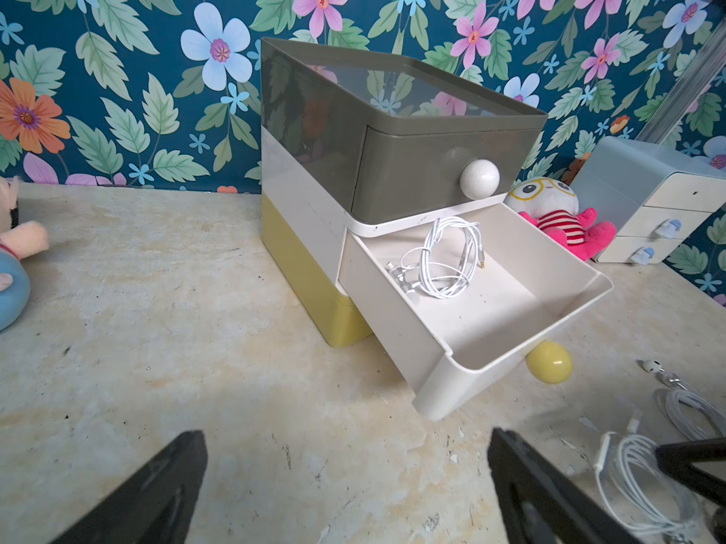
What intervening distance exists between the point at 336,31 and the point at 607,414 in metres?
0.56

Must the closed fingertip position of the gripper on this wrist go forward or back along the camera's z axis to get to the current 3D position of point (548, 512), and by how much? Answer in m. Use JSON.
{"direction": "back", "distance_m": 0.032}

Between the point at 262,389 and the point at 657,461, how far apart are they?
0.30m

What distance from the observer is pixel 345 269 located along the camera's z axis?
0.26m

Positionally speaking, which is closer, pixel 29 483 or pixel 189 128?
pixel 29 483

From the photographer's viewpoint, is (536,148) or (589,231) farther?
(536,148)

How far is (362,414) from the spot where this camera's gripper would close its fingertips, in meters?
0.19

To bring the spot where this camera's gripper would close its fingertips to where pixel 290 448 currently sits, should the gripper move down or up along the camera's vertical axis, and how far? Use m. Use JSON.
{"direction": "down", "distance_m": 0.082}

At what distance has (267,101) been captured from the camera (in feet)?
0.97

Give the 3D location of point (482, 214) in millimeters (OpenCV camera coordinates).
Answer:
(122, -55, 318)

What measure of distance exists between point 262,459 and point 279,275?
0.20 meters

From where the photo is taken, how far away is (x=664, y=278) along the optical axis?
0.59 m

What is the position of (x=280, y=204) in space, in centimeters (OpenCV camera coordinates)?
(-9.2, -6.9, 33.1)

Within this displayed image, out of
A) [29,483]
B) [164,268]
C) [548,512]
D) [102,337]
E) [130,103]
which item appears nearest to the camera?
[548,512]

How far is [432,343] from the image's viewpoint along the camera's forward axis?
7.34 inches

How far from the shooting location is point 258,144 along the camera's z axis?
48.5cm

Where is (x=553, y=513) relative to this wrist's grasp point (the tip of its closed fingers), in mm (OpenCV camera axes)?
(42, -5, -33)

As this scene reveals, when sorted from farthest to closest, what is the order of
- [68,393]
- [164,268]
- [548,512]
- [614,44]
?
[614,44], [164,268], [68,393], [548,512]

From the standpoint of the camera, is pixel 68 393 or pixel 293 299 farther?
pixel 293 299

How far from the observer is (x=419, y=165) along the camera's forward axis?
211 mm

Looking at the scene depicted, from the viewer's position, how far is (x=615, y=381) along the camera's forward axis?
0.37 m

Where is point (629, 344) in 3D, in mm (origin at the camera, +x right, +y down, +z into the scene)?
(367, 94, 432)

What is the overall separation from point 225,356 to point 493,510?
0.26m

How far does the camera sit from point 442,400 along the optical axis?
0.19 m

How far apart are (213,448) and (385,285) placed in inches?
6.92

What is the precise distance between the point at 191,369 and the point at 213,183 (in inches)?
13.22

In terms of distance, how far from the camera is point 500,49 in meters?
0.50
